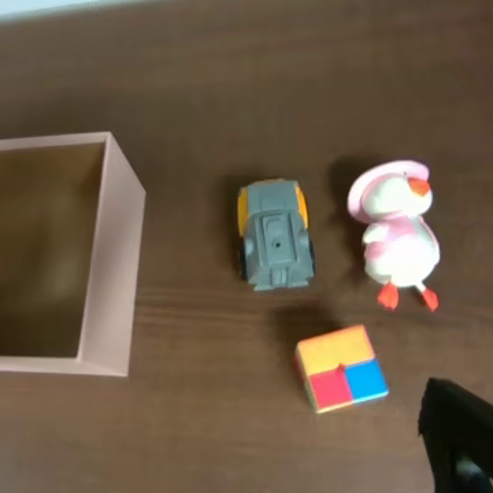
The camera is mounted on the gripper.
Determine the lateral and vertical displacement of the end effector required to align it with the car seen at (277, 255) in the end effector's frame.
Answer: 6.9cm to the right, 7.6cm down
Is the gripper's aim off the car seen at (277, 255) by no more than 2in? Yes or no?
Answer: No
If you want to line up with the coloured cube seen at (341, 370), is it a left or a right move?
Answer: Right
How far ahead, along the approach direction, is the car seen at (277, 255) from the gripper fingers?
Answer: About 23.2cm
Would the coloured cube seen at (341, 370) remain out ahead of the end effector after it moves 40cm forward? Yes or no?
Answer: No
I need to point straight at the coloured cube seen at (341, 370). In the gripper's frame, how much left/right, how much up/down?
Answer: 11.1cm to the right, 14.1cm down
